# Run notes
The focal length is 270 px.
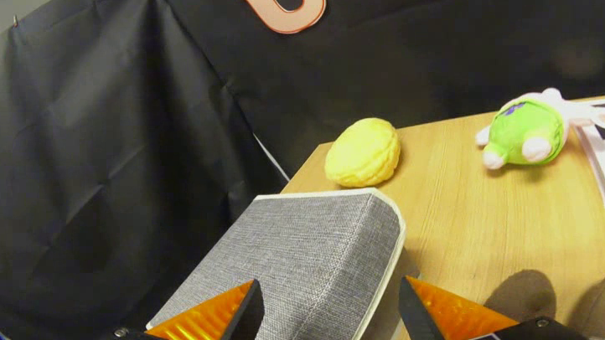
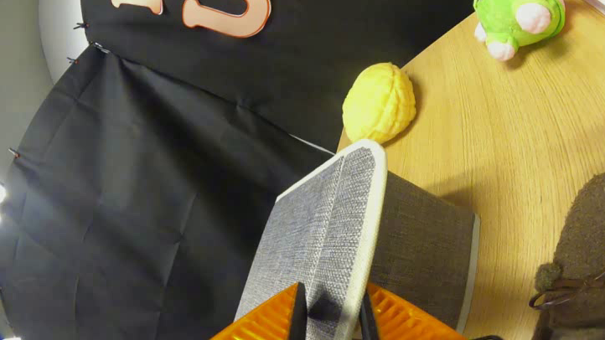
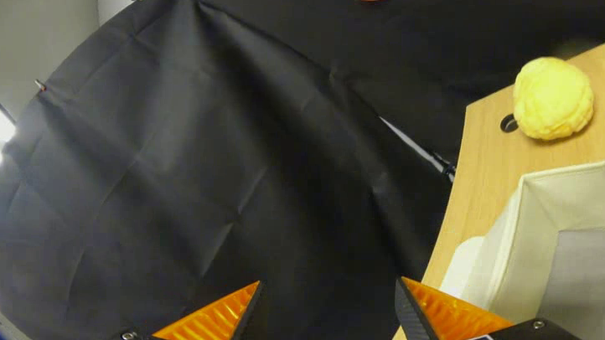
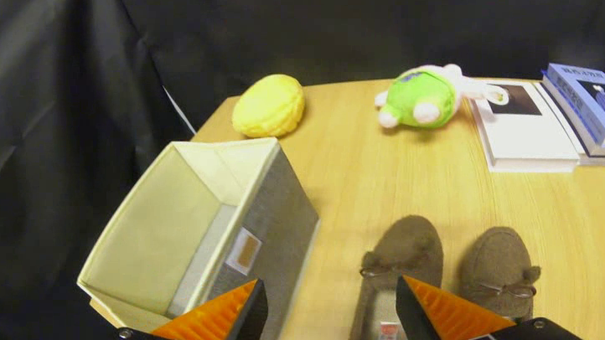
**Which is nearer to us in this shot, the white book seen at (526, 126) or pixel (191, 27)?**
white book seen at (526, 126)

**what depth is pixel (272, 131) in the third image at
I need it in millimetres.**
853

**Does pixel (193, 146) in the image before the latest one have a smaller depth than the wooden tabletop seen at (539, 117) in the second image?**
no

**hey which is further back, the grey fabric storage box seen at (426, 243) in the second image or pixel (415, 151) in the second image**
pixel (415, 151) in the second image

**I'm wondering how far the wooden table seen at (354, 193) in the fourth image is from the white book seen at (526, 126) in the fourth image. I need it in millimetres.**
337

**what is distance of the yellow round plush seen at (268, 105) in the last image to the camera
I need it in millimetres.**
535

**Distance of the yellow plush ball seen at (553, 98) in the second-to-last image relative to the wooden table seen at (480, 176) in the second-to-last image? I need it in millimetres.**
275

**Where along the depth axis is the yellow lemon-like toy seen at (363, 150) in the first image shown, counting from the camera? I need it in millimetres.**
508

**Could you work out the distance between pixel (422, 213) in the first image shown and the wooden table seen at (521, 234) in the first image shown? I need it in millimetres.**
177

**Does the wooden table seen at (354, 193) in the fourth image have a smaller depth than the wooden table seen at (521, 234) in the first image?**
no

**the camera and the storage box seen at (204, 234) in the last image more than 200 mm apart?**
yes

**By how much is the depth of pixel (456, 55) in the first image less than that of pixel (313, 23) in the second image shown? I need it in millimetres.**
103

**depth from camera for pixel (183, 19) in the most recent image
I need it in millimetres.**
742

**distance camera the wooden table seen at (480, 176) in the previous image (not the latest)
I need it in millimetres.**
507

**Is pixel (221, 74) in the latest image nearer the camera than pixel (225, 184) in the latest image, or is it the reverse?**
pixel (225, 184) in the latest image

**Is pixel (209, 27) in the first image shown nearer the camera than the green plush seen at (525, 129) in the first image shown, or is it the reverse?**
green plush seen at (525, 129) in the first image shown

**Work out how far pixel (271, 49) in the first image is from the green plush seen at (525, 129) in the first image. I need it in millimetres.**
792

